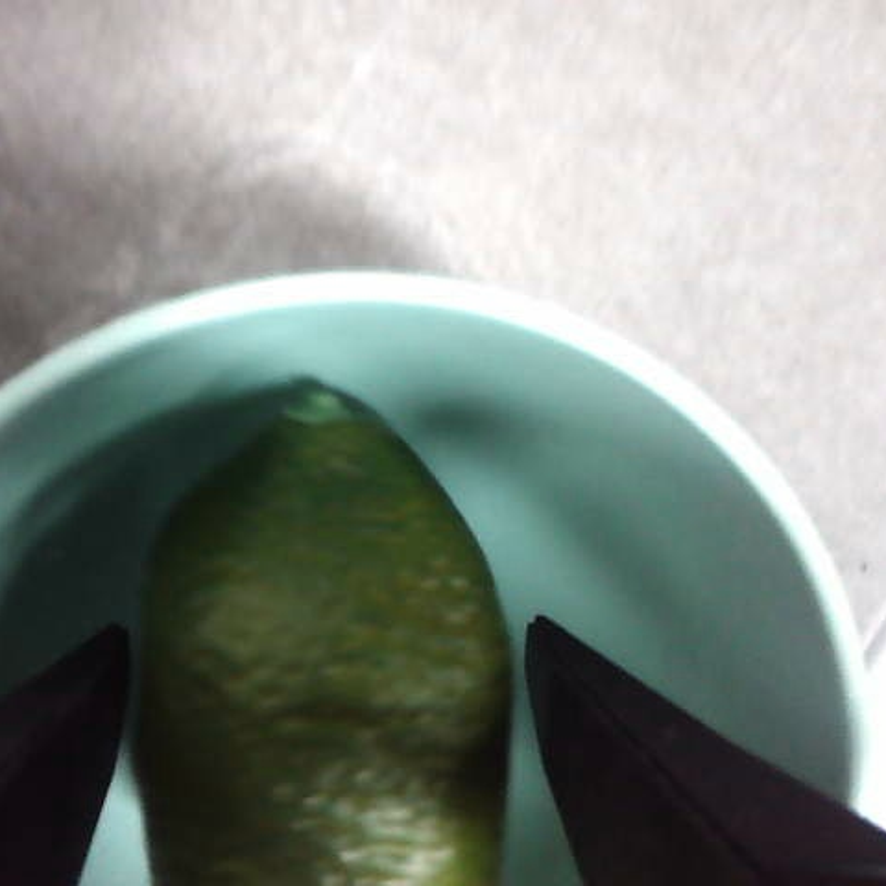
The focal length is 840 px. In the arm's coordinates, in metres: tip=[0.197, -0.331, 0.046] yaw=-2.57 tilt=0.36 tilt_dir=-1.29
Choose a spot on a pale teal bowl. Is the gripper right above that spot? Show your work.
Pale teal bowl: pixel (650, 519)
Going straight down, the gripper lands at: (337, 645)
Gap right in the picture ≈ 0.042 m
Gap up in the picture ≈ 0.018 m
Picture right, in the arm's axes = (cos(yaw), sin(yaw)) = (cos(-2.57), sin(-2.57)) = (-0.841, -0.541)
Picture up, in the arm's axes = (-sin(yaw), cos(yaw)) = (0.541, -0.841)
Move = gap right · picture right + gap up · picture up = 0.042 · (-0.841, -0.541) + 0.018 · (0.541, -0.841) = (-0.026, -0.038) m
Goal = tip + move = (0.197, -0.331) + (-0.026, -0.038) = (0.171, -0.369) m
Distance to move = √((-0.026)² + (-0.038)²) = 0.046 m
Lined up (within 0.02 m)? 0.046 ≥ 0.02, so no
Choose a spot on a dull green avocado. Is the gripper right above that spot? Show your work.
Dull green avocado: pixel (318, 646)
Going straight down, the gripper lands at: (337, 645)
Gap right in the picture ≈ -0.005 m
Gap up in the picture ≈ 0.007 m
Picture right, in the arm's axes = (cos(yaw), sin(yaw)) = (cos(-2.57), sin(-2.57)) = (-0.841, -0.541)
Picture up, in the arm's axes = (-sin(yaw), cos(yaw)) = (0.541, -0.841)
Move = gap right · picture right + gap up · picture up = -0.005 · (-0.841, -0.541) + 0.007 · (0.541, -0.841) = (0.008, -0.003) m
Goal = tip + move = (0.197, -0.331) + (0.008, -0.003) = (0.205, -0.334) m
Distance to move = √(0.008² + (-0.003)²) = 0.009 m
Lined up (within 0.02 m)? 0.009 < 0.02, so yes
